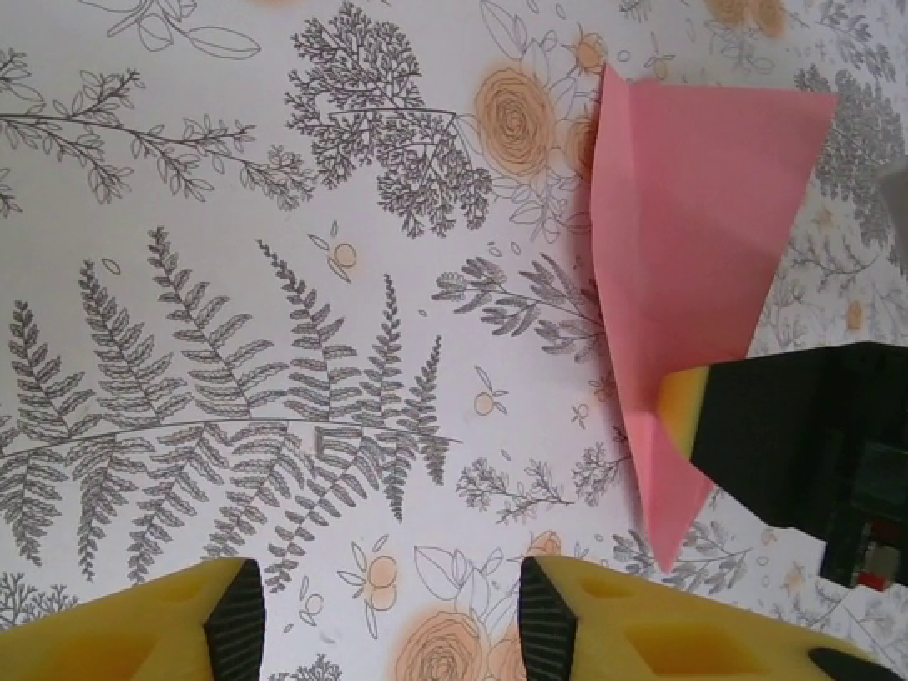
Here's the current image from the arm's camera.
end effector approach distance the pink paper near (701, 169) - 19.5 cm
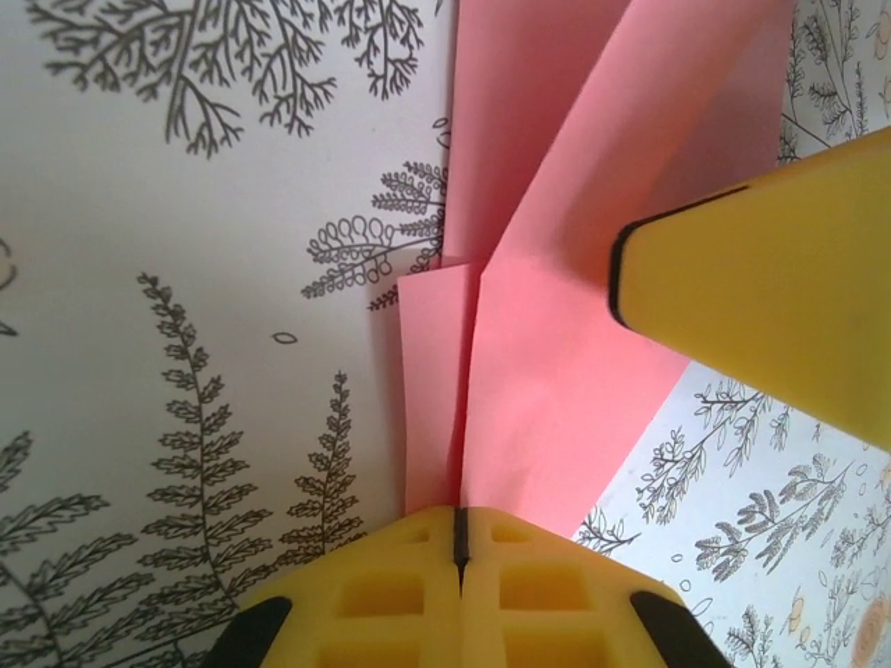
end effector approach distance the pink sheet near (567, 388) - 2.0 cm
